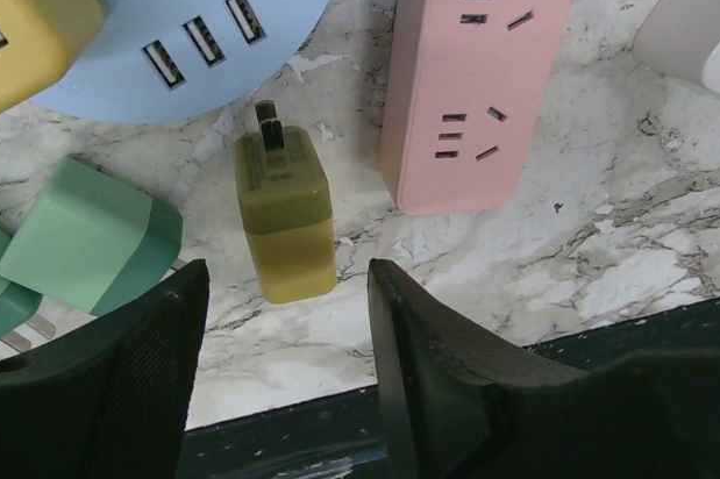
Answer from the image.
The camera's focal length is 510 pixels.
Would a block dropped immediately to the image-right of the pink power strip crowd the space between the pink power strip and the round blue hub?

no

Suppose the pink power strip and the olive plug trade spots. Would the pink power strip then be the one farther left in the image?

yes

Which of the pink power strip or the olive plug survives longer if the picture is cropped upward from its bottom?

the pink power strip

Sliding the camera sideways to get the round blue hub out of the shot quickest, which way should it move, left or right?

right

